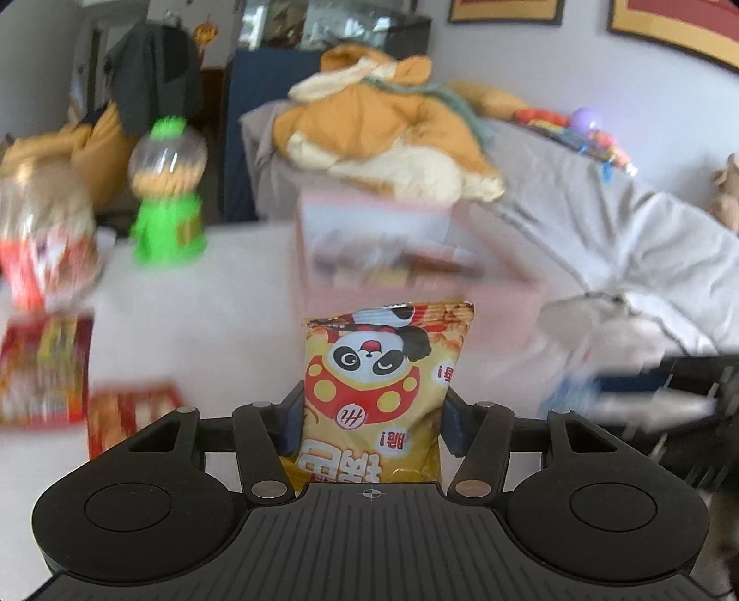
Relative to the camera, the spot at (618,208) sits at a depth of 71.7 centimeters.
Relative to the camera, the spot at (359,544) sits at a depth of 4.6 centimeters.
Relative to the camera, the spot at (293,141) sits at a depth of 97.0 centimeters.
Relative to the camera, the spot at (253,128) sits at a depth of 124.4 centimeters.
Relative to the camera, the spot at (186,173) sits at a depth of 30.2 centimeters.
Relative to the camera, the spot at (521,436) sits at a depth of 8.6 centimeters.
